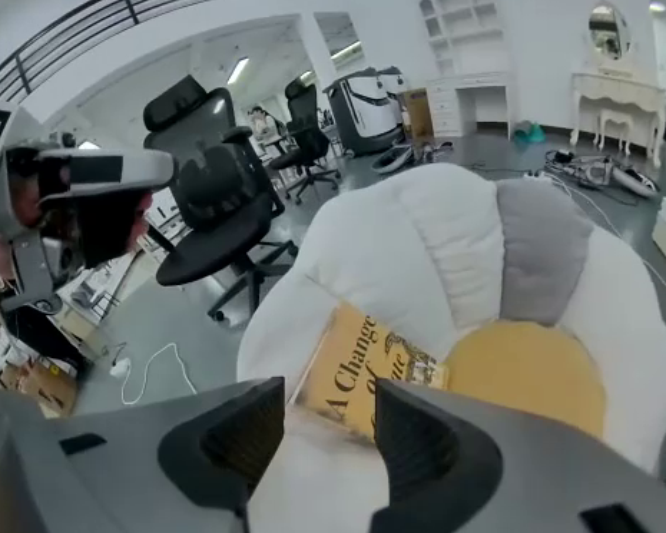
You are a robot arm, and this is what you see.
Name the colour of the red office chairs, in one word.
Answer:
Black
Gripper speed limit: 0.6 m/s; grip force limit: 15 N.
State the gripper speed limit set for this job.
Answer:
0.6 m/s
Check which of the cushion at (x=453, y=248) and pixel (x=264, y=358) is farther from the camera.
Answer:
The cushion at (x=453, y=248)
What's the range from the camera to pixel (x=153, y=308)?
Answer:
1.50 m
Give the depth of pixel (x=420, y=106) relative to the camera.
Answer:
2.48 m
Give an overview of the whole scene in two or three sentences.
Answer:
In the foreground, a gripper is open in front of a soft, padded seat holding a book and a round yellow pad. Behind it are black office chairs, a white desk with shelves and a white dressing table with a mirror. Cables and assorted items lie on the grey floor.
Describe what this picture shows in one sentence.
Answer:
A gripper's two dark jaws reach toward a yellow-orange book lying on a padded white and grey seat in a bright room with office chairs.
